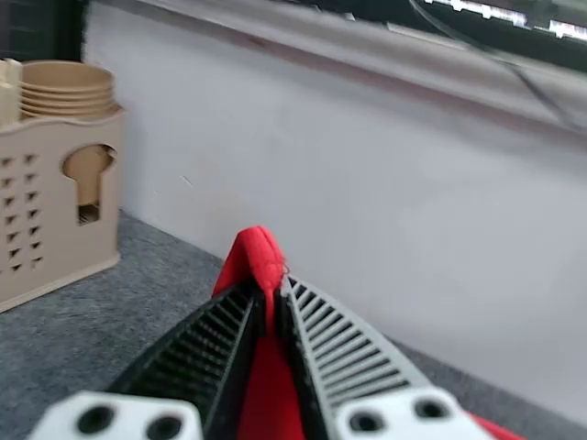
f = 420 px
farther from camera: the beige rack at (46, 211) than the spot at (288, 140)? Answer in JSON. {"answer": false}
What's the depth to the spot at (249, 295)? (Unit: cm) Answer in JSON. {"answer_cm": 12.3}
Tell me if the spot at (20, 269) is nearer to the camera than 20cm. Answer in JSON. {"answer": false}
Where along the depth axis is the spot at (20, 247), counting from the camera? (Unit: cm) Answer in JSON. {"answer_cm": 37.8}
